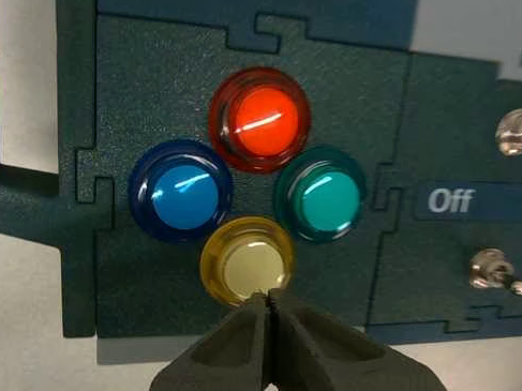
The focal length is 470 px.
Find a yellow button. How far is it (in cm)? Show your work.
Location: (244, 261)
Endpoints: (200, 275), (292, 241)
Apparent size = sqrt((292 - 200)**2 + (275 - 241)**2) = 98 px
Actual size ~ 3.3 cm
Distance from the camera = focal length * actual size / apparent size = 470 * 3.3 / 98 = 15.8 cm
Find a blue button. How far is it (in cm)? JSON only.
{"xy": [181, 191], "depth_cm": 13.9}
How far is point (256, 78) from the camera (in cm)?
13.9
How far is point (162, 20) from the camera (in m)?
0.132
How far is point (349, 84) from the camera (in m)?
0.151
